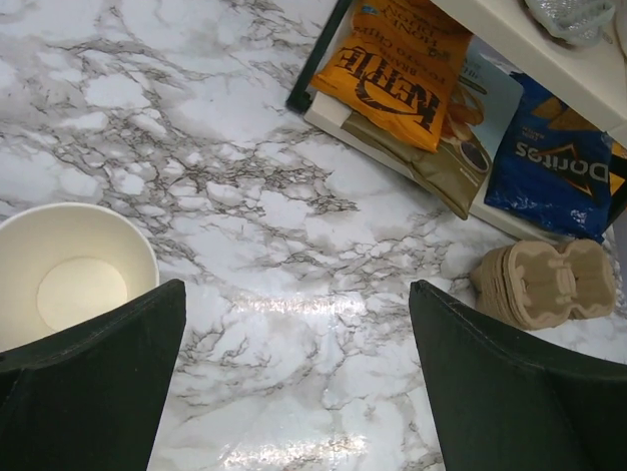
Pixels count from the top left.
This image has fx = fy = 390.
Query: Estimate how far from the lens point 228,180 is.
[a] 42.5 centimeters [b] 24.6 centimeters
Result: a
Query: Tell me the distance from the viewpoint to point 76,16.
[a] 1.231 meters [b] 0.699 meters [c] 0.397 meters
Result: c
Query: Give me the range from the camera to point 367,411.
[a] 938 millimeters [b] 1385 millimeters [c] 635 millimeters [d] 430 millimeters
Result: d
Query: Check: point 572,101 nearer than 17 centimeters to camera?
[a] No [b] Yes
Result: a
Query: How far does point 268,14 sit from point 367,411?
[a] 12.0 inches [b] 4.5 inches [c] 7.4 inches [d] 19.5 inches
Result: d
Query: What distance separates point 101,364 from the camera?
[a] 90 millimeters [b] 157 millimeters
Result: a
